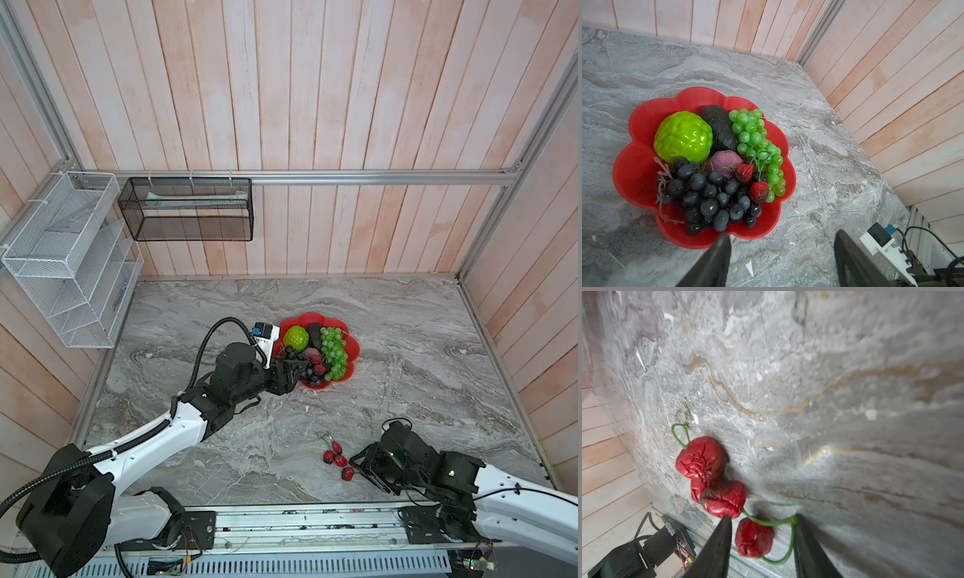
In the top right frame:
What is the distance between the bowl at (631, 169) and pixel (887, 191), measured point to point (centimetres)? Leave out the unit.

66.0

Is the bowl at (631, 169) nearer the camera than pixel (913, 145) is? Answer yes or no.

Yes.

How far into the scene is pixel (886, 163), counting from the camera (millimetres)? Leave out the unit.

608

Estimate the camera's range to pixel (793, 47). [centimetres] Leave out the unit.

69.6

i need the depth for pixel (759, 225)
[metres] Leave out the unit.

0.232

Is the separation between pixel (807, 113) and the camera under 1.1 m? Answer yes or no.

Yes.

